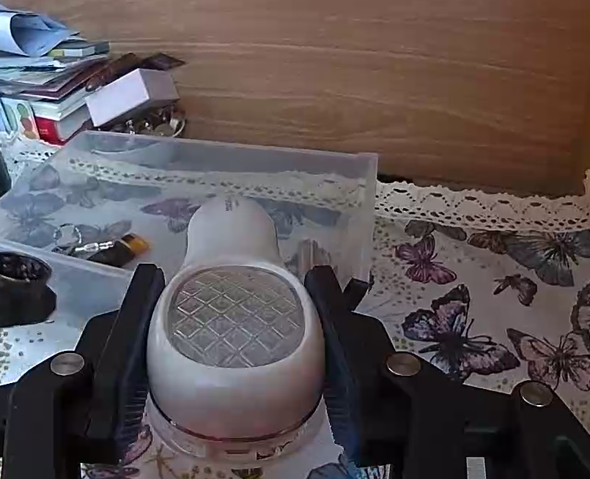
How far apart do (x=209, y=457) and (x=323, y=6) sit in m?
0.391

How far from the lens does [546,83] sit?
14.58 inches

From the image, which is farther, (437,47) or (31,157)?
(31,157)

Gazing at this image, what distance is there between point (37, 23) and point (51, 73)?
9.5 centimetres

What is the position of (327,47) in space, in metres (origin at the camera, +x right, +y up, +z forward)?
(0.035, 0.181, 0.404)

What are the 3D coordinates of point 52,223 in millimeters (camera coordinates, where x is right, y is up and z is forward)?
(-218, 10, 367)

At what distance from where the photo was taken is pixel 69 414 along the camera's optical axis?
0.069 m

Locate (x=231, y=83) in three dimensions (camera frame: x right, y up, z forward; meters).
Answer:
(-0.064, 0.161, 0.447)

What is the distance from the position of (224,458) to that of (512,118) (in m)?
0.419

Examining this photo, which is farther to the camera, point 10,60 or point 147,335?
point 10,60

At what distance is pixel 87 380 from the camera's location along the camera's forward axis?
7.6 centimetres

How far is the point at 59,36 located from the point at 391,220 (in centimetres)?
40.2

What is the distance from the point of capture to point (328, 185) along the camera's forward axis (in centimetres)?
40.3

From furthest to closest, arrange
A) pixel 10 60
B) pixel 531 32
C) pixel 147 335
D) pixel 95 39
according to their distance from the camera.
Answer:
pixel 95 39 → pixel 10 60 → pixel 531 32 → pixel 147 335

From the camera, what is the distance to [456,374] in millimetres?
265

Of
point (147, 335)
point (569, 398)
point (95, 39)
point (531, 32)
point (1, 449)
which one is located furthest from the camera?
point (95, 39)

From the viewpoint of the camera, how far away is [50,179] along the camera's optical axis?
0.404 metres

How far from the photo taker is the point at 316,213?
0.391m

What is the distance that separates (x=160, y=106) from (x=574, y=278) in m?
0.423

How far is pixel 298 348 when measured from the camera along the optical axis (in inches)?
3.55

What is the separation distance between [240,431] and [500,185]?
437mm

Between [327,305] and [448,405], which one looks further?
[327,305]

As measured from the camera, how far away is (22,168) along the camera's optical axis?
1.381ft
